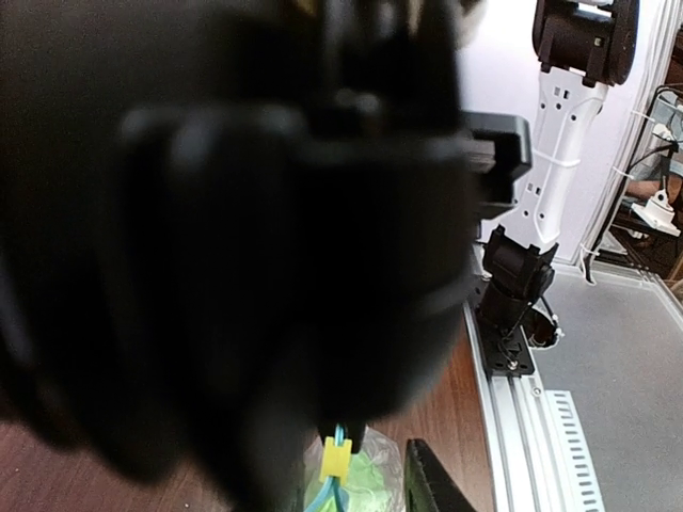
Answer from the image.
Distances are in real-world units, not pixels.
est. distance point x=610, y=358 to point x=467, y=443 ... 29 centimetres.
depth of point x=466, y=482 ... 29 centimetres.
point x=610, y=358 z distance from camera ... 43 centimetres.
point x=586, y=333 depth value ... 47 centimetres.
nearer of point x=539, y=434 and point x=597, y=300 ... Point x=539, y=434.
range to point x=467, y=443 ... 32 centimetres.
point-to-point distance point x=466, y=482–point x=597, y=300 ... 45 centimetres.
